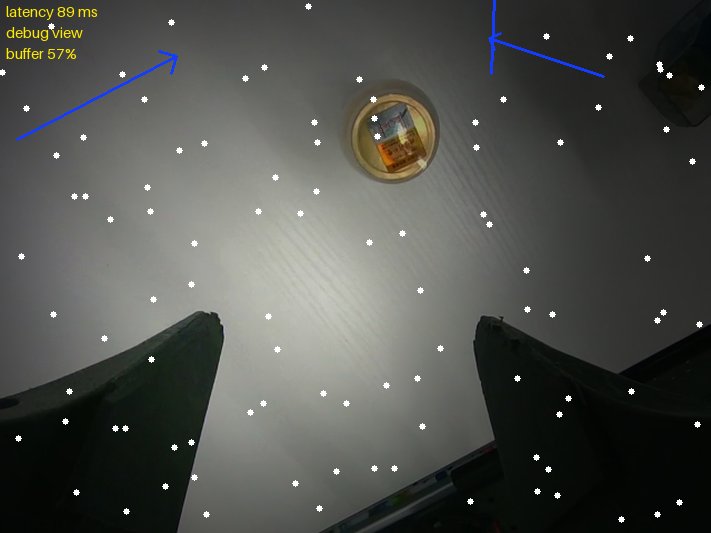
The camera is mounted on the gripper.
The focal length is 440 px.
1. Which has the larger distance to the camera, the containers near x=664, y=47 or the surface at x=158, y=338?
The containers near x=664, y=47.
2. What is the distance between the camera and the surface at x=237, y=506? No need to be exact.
About 386 mm.
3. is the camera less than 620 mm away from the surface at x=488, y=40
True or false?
True.
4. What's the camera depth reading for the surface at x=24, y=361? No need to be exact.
About 336 mm.
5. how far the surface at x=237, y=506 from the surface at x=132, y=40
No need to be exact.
About 373 mm.
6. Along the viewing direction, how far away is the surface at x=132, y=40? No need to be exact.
About 256 mm.
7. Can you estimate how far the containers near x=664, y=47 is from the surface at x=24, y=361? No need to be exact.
About 487 mm.
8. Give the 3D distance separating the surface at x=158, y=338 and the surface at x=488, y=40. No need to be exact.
About 244 mm.
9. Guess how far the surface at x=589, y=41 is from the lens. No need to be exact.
About 254 mm.
